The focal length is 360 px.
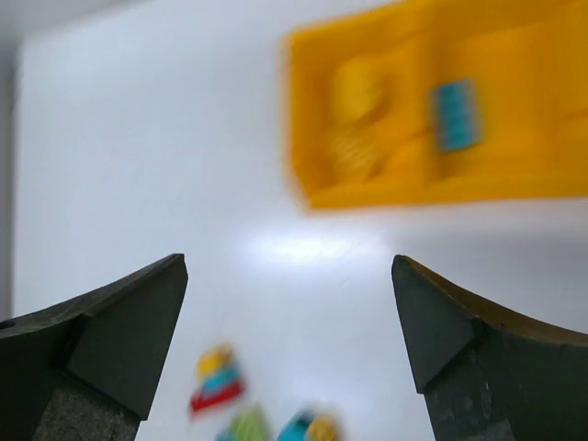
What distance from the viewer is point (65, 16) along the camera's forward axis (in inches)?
21.71

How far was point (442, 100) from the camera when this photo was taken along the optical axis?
0.355 meters

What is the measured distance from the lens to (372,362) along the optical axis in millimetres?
380

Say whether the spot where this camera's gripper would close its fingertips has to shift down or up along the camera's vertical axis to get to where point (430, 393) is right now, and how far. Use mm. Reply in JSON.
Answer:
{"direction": "down", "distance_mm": 33}

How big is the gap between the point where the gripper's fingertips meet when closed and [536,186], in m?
0.251

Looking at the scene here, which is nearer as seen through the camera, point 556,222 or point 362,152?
point 556,222

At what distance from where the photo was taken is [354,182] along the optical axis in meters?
0.376

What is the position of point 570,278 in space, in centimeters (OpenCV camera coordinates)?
(23.6, 5.4, 31.4)

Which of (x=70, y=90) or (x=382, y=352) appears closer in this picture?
(x=382, y=352)

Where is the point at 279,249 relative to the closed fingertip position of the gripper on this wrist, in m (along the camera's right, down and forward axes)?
(-0.020, 0.018, 0.277)

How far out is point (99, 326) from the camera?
0.286 feet

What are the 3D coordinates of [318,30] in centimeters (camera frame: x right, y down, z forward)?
(1.5, -17.6, 33.7)

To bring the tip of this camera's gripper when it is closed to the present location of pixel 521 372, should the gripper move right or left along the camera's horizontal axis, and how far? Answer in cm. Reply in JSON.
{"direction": "right", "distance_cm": 4.4}

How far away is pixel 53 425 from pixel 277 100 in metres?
0.406

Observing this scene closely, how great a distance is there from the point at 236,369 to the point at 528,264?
1.128 ft

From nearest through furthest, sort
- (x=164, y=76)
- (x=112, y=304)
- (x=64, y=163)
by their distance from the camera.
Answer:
(x=112, y=304)
(x=164, y=76)
(x=64, y=163)

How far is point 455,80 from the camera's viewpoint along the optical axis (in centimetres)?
35.4

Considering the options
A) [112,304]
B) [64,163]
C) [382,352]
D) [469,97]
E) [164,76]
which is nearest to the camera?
[112,304]

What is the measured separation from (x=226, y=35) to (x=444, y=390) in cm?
49.0

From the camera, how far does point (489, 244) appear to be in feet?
1.115

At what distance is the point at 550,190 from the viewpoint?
29.6cm

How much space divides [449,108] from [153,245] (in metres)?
0.410

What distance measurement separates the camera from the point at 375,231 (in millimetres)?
383

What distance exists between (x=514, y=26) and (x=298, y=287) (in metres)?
0.337

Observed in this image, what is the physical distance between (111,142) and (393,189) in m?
0.440

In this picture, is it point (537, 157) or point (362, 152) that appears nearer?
point (537, 157)

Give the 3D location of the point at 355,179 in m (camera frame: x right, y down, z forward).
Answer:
(0.056, -0.040, 0.379)
